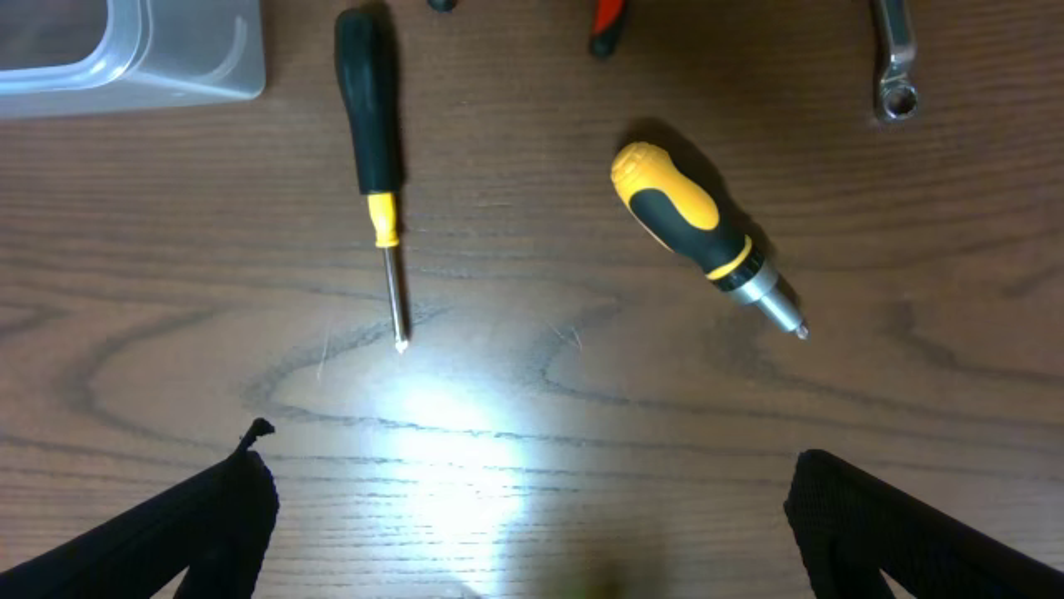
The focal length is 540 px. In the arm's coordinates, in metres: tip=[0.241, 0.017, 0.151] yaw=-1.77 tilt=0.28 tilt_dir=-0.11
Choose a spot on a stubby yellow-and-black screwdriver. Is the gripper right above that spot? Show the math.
Stubby yellow-and-black screwdriver: at (670, 205)
Going straight down, the gripper lands at: (538, 319)
Error right in the picture ≈ 0.053 m
Error up in the picture ≈ 0.054 m
Picture right, in the arm's axes = (cos(yaw), sin(yaw)) = (cos(-1.77), sin(-1.77)) = (-0.198, -0.980)
Picture up, in the arm's axes = (-sin(yaw), cos(yaw)) = (0.980, -0.198)
Move = error right * picture right + error up * picture up = 0.053 * (-0.198, -0.980) + 0.054 * (0.980, -0.198) = (0.042, -0.063) m
Target = tip + move = (0.241, 0.017) + (0.042, -0.063) = (0.283, -0.046) m
Length of the move = sqrt(0.042^2 + (-0.063)^2) = 0.076 m
Lined up (within 0.02 m)? 0.076 >= 0.02, so no
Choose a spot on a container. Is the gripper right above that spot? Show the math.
Container: at (97, 55)
Going straight down, the gripper lands at: (538, 319)
Error right in the picture ≈ -0.122 m
Error up in the picture ≈ 0.093 m
Picture right, in the arm's axes = (cos(yaw), sin(yaw)) = (cos(-1.77), sin(-1.77)) = (-0.198, -0.980)
Picture up, in the arm's axes = (-sin(yaw), cos(yaw)) = (0.980, -0.198)
Move = error right * picture right + error up * picture up = -0.122 * (-0.198, -0.980) + 0.093 * (0.980, -0.198) = (0.115, 0.101) m
Target = tip + move = (0.241, 0.017) + (0.115, 0.101) = (0.356, 0.118) m
Length of the move = sqrt(0.115^2 + 0.101^2) = 0.153 m
Lined up (within 0.02 m)? 0.153 >= 0.02, so no
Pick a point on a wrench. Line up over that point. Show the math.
Wrench: at (895, 90)
Going straight down, the gripper lands at: (538, 319)
Error right in the picture ≈ 0.151 m
Error up in the picture ≈ 0.102 m
Picture right, in the arm's axes = (cos(yaw), sin(yaw)) = (cos(-1.77), sin(-1.77)) = (-0.198, -0.980)
Picture up, in the arm's axes = (-sin(yaw), cos(yaw)) = (0.980, -0.198)
Move = error right * picture right + error up * picture up = 0.151 * (-0.198, -0.980) + 0.102 * (0.980, -0.198) = (0.070, -0.168) m
Target = tip + move = (0.241, 0.017) + (0.070, -0.168) = (0.311, -0.151) m
Length of the move = sqrt(0.070^2 + (-0.168)^2) = 0.182 m
Already lined up (within 0.02 m)? 0.182 >= 0.02, so no
